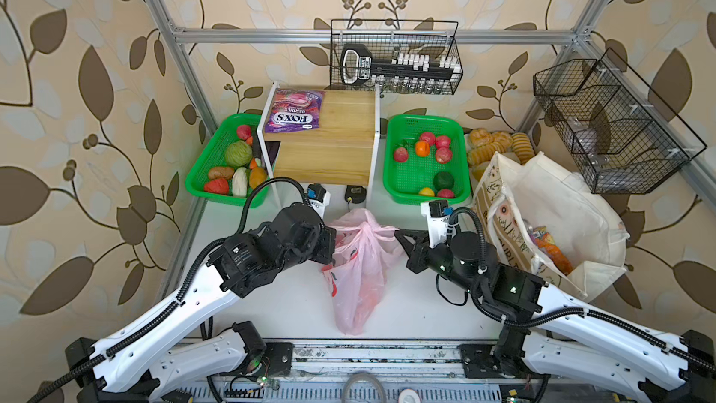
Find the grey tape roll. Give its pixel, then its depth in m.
(364, 397), 0.709 m
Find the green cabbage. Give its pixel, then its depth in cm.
(238, 153), 105.8 cm
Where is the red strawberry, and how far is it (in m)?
(215, 185), 0.999 m
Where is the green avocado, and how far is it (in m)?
(441, 180), 1.028 m
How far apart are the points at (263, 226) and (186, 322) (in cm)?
16.7
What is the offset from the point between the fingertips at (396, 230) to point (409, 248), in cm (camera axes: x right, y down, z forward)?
2.4, 3.2, -3.0
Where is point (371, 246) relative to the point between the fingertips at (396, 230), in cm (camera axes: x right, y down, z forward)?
-5.9, 3.0, -2.5
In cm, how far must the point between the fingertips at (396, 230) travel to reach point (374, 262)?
8.4
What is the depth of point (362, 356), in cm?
76.4
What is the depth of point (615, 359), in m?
0.467
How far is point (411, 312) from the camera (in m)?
0.832
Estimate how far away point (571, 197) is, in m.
0.751
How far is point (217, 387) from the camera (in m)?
0.723
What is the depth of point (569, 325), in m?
0.476
